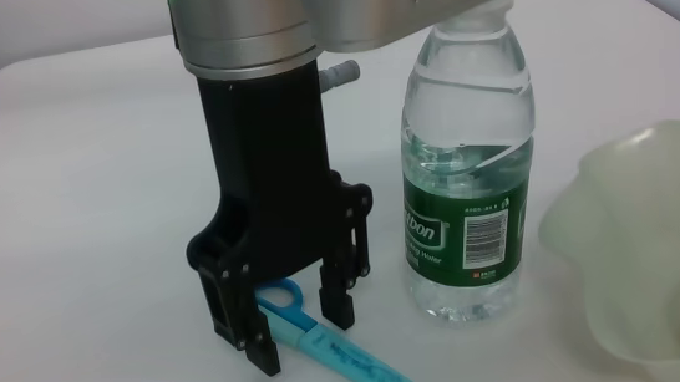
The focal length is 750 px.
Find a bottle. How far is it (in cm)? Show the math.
Location: (470, 105)
Edge pixels: (402, 158), (531, 158)
Size in the image = 531 − 402 = 129 px
Real size ≈ 5.7 cm
Distance from the camera = focal length × real size / size in the image = 750 × 5.7 / 129 = 33.1 cm
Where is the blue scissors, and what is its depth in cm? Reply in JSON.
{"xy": [293, 327], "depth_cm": 38.9}
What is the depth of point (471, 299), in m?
0.378
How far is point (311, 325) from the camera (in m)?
0.389
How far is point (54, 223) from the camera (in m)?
0.502
